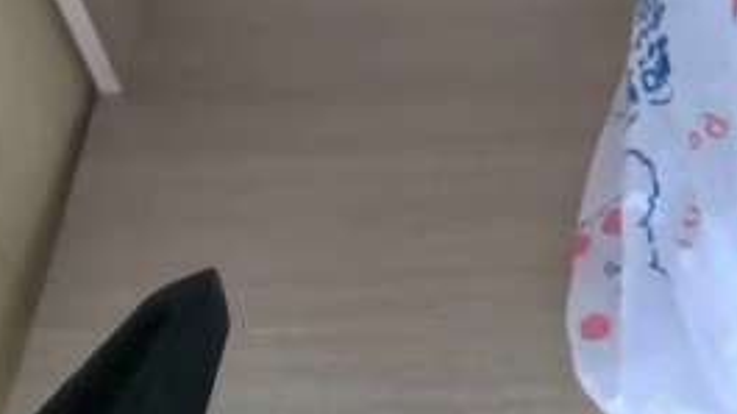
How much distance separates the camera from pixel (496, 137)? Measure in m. around 0.615 metres
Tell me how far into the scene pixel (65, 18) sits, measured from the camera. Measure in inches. around 24.6 inches
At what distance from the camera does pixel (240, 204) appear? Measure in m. around 0.594 metres
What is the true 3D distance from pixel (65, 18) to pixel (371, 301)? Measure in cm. around 26.8 centimetres
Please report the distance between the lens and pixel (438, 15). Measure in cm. around 70.2 centimetres
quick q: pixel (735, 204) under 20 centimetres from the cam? no
